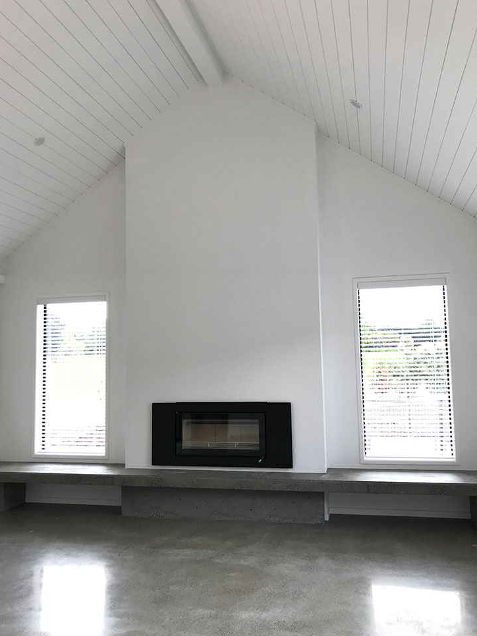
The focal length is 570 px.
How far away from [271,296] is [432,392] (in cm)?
181

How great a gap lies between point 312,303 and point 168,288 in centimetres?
150

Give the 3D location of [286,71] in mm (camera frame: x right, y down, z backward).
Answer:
(412, -2130, -4924)

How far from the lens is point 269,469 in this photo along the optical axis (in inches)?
218

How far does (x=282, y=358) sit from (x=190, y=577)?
7.32 feet

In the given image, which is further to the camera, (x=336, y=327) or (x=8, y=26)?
(x=336, y=327)

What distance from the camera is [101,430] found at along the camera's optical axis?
6.27 meters

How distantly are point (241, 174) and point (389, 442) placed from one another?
3.06 m

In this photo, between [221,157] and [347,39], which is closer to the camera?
[347,39]

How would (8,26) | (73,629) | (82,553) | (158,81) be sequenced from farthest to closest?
(158,81) > (82,553) > (8,26) > (73,629)

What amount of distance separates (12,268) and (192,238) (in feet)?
7.61

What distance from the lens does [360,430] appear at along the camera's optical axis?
18.6 ft

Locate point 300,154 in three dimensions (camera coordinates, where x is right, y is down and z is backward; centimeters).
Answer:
(62, -164, -571)

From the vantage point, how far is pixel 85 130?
5.58 m

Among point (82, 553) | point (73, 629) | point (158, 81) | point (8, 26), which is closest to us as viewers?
point (73, 629)

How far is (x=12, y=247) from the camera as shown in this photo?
6.62 meters

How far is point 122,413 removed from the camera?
6.22 meters

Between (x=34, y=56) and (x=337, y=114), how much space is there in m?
2.59

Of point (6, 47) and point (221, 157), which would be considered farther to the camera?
point (221, 157)

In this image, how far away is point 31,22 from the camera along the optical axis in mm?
4064

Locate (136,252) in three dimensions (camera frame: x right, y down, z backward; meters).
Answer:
(-1.09, -0.70, -6.05)

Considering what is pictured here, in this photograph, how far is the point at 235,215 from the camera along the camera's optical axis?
584cm

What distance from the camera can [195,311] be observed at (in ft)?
19.2
